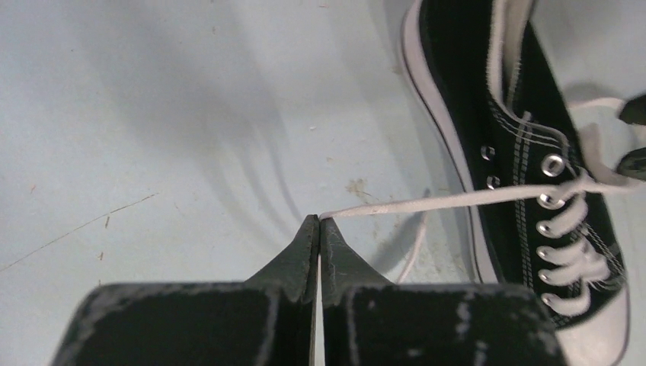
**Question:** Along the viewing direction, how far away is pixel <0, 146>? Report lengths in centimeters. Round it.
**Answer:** 16cm

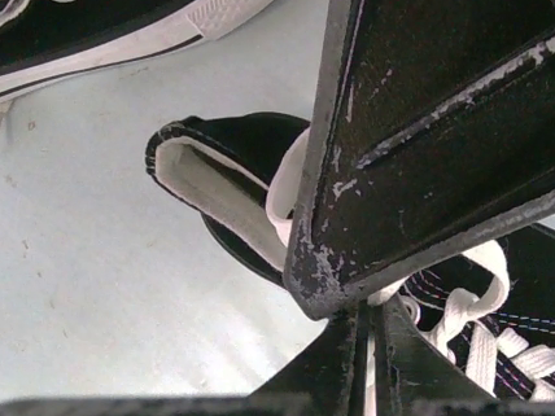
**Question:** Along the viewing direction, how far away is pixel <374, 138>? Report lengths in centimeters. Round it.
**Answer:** 10cm

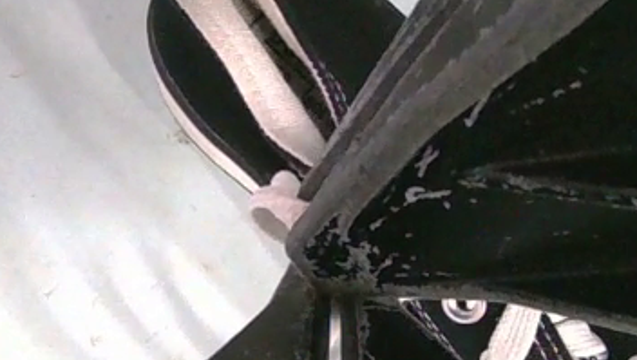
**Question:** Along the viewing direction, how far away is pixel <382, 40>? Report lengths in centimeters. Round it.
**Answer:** 20cm

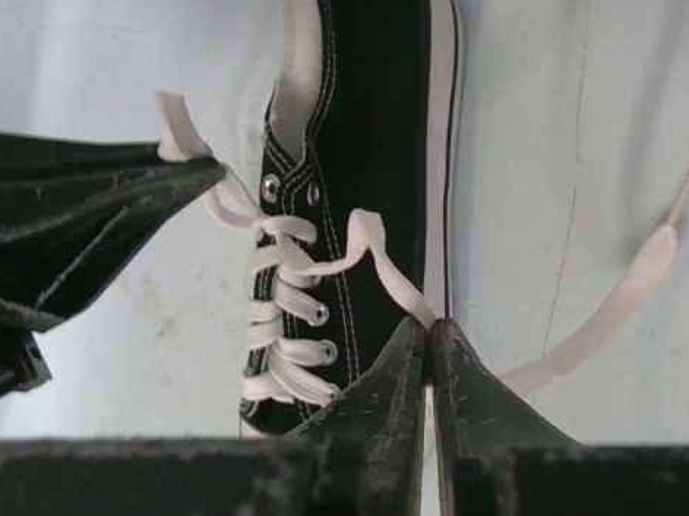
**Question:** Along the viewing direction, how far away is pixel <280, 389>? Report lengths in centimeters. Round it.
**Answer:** 25cm

